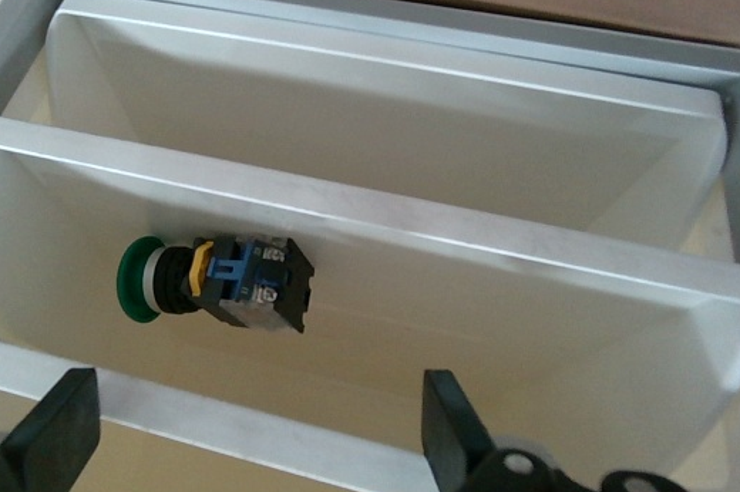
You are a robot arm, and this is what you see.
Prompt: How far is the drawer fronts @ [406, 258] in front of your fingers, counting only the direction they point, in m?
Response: The drawer fronts @ [406, 258] is 0.025 meters ahead.

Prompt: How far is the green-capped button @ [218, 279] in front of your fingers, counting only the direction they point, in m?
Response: The green-capped button @ [218, 279] is 0.054 meters ahead.

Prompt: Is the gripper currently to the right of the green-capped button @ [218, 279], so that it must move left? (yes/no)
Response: Yes.

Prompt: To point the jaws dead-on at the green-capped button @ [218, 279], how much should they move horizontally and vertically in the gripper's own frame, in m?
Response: Shift 0.020 meters left and 0.024 meters up.

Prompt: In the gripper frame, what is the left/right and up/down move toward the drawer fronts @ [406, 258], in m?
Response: It's 0.047 meters right and 0.038 meters up.

